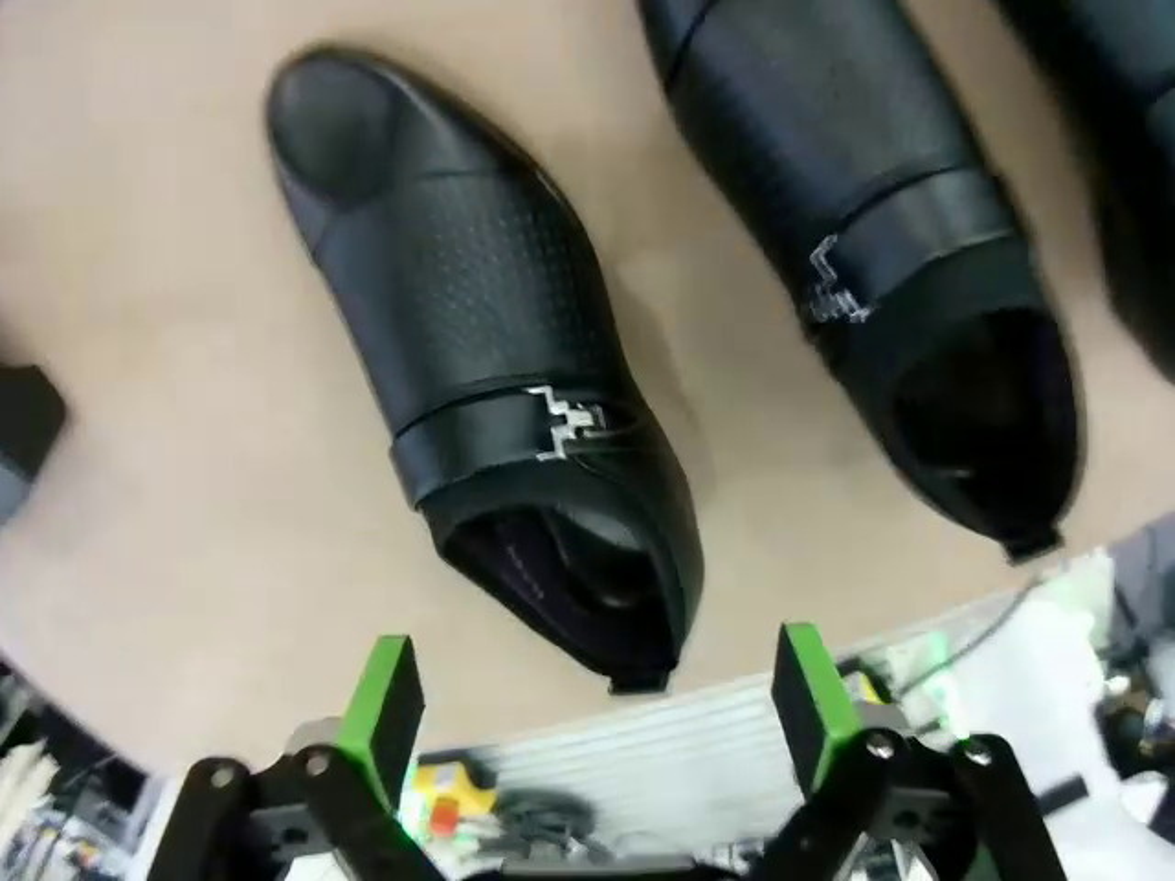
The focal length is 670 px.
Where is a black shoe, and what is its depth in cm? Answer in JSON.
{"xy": [540, 472], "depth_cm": 20.6}
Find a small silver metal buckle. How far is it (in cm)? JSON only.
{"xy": [581, 423], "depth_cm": 21.4}
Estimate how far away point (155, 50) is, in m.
0.206
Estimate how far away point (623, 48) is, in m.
0.206
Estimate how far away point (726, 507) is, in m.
0.323
